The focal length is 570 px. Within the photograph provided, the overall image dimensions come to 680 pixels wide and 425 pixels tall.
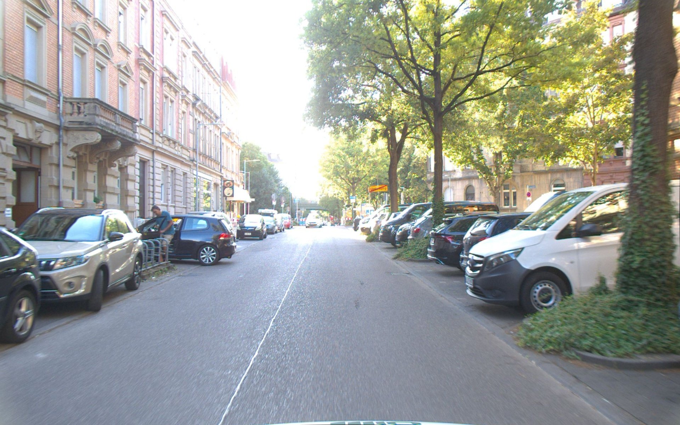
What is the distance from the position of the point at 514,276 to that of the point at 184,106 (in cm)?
3222

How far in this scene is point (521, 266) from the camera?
8.18 m

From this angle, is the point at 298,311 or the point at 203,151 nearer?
the point at 298,311

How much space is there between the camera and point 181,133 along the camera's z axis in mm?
35335

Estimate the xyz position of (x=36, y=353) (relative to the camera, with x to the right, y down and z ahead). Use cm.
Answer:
(-357, 159, 660)

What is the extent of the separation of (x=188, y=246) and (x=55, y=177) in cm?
558

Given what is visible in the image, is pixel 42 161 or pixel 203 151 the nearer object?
pixel 42 161

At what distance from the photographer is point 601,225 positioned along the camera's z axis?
316 inches

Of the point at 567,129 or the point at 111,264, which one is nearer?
the point at 111,264

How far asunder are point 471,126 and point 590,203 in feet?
75.3

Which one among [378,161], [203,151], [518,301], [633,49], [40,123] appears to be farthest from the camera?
[378,161]

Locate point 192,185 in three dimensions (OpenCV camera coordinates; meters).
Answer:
(-10.37, -1.52, 38.68)

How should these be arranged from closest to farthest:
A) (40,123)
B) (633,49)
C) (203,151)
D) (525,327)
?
(633,49)
(525,327)
(40,123)
(203,151)

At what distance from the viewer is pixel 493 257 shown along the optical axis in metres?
8.51

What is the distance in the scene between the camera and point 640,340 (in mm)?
5882

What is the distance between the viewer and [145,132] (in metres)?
28.8

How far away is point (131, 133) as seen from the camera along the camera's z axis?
76.8ft

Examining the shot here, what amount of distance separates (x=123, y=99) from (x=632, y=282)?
2454 centimetres

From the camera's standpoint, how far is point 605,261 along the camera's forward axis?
8123 millimetres

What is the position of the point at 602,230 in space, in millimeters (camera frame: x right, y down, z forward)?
(3592, 280, 7995)

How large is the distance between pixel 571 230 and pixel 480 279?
152 cm

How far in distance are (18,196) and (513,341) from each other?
705 inches

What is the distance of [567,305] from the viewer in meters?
7.09
